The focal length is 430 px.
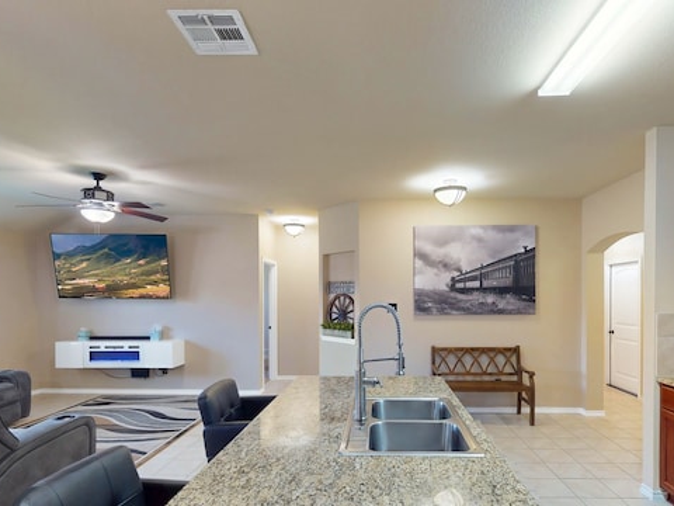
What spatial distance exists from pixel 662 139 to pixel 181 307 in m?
5.84

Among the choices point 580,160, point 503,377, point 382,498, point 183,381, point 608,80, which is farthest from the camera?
point 183,381

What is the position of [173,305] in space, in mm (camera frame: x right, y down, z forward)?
(-2322, 754, 6337)

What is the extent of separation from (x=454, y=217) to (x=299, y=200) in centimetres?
188

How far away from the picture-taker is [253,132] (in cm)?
302

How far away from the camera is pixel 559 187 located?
445 cm

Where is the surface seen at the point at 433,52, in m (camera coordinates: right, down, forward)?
(0.44, -0.90, 1.94)

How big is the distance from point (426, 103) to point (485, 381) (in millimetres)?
3442

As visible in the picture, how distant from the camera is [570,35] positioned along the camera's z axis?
176 cm

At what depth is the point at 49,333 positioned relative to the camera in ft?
21.4

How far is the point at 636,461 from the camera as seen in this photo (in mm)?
3578

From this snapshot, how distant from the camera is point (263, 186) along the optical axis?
15.1ft

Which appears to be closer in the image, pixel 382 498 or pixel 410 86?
pixel 382 498

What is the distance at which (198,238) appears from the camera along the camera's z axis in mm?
6337

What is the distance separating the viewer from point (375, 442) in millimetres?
1830

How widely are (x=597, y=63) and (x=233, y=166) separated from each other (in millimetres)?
2855

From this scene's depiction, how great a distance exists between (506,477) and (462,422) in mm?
537

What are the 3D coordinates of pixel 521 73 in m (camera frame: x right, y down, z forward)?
(0.92, -0.88, 2.10)

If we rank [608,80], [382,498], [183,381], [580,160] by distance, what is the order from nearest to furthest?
[382,498]
[608,80]
[580,160]
[183,381]

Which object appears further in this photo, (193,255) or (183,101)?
(193,255)

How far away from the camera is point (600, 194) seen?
179 inches

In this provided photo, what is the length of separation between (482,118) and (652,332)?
1874mm

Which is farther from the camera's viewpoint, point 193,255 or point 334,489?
point 193,255
